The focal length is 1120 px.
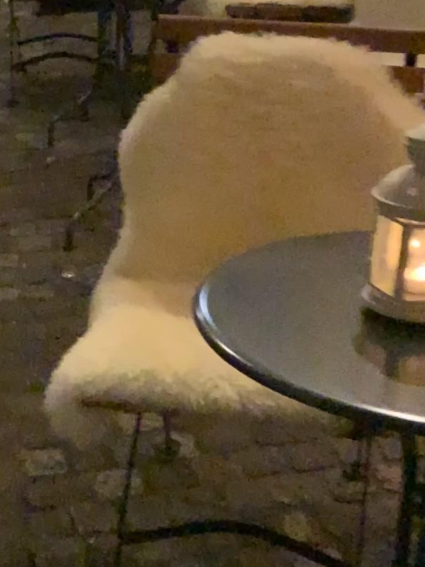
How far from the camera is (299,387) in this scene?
107 centimetres

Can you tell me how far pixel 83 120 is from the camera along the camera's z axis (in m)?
4.10

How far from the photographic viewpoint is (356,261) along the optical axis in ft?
4.48

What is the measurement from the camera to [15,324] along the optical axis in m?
2.70

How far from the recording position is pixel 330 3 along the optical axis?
10.1 ft

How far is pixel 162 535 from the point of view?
6.64 feet

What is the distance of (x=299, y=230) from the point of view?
1.86 meters

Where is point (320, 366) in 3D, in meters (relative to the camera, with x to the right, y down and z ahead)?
(0.11, 0.08, 1.10)

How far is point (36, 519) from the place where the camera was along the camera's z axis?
6.77 ft

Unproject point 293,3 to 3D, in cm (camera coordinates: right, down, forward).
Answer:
(21, -73, 300)

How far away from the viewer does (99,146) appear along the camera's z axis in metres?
3.86
